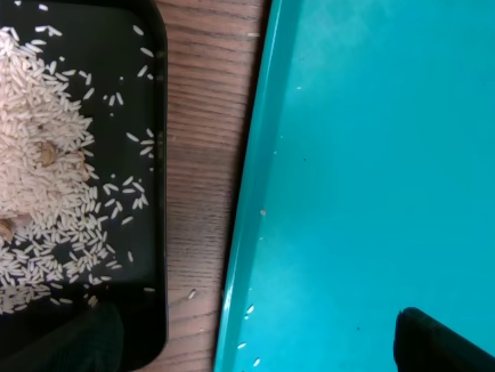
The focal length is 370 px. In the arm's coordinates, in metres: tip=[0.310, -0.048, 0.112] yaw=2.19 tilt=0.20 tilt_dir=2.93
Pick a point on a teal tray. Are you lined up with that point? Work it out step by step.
Teal tray: at (432, 196)
Going straight down, the gripper lands at: (227, 183)
Error right in the picture ≈ 0.125 m
Error up in the picture ≈ -0.013 m
Picture right, in the arm's axes = (cos(yaw), sin(yaw)) = (cos(2.19), sin(2.19)) = (-0.580, 0.814)
Picture up, in the arm's axes = (-sin(yaw), cos(yaw)) = (-0.814, -0.580)
Move = error right × picture right + error up × picture up = 0.125 × (-0.580, 0.814) + (-0.013) × (-0.814, -0.580) = (-0.062, 0.109) m
Target = tip + move = (0.310, -0.048) + (-0.062, 0.109) = (0.248, 0.061) m
Distance to move = √((-0.062)² + 0.109²) = 0.125 m
Lined up (within 0.02 m)? 0.125 ≥ 0.02, so no
